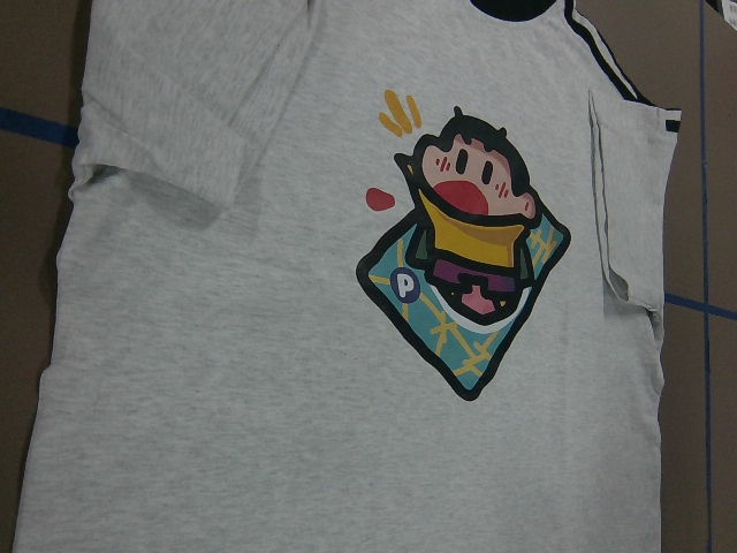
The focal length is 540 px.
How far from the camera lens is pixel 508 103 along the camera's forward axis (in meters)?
0.438

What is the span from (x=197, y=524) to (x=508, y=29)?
0.428 meters

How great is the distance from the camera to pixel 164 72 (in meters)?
0.278

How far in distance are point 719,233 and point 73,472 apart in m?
0.708

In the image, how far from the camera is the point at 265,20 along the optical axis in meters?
0.317

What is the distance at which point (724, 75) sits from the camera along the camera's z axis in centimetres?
70.6

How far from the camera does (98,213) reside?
26.0cm

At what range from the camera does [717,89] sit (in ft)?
2.256

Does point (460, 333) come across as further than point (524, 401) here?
No

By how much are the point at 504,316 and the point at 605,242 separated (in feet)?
0.482

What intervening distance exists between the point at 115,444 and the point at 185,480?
1.71 inches

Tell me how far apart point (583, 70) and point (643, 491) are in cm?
40.2

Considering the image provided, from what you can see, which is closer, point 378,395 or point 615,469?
point 378,395

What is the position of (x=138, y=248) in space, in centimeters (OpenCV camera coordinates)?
(-11.6, -1.6, 27.0)

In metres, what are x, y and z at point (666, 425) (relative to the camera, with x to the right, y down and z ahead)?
(0.301, 0.148, 0.541)

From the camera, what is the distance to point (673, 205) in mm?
589

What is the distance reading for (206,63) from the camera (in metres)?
0.294

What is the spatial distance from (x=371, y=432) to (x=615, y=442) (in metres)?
0.265

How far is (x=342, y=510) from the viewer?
336 mm

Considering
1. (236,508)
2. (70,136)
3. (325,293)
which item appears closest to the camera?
(70,136)

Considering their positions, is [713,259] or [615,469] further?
[713,259]

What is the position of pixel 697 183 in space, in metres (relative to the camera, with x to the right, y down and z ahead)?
(0.387, -0.113, 0.630)

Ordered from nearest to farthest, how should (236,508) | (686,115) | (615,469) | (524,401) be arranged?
(236,508) → (524,401) → (615,469) → (686,115)
